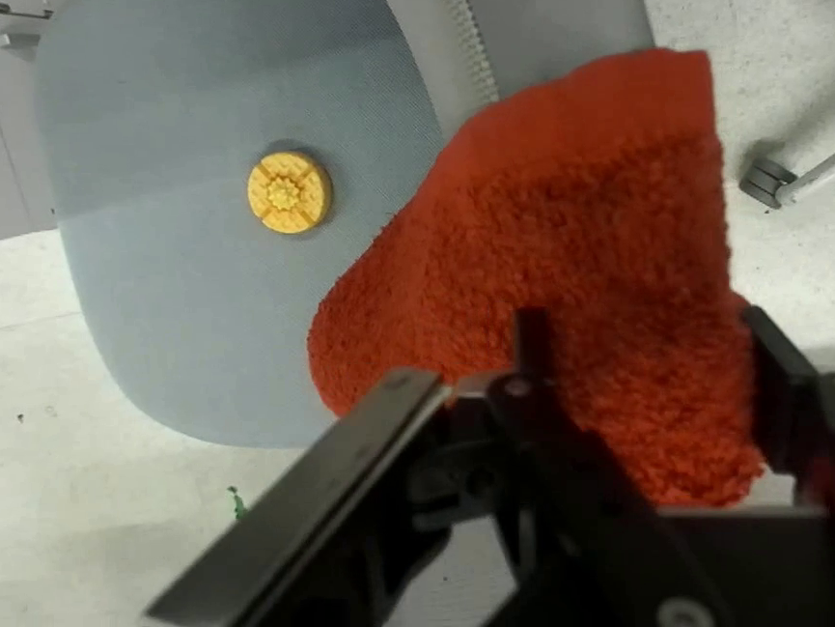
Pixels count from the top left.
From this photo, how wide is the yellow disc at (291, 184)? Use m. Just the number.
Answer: 0.075
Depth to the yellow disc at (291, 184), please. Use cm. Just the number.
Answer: 61.3
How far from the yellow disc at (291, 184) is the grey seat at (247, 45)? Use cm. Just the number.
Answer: 12.2
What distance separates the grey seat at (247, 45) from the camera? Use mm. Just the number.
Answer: 606
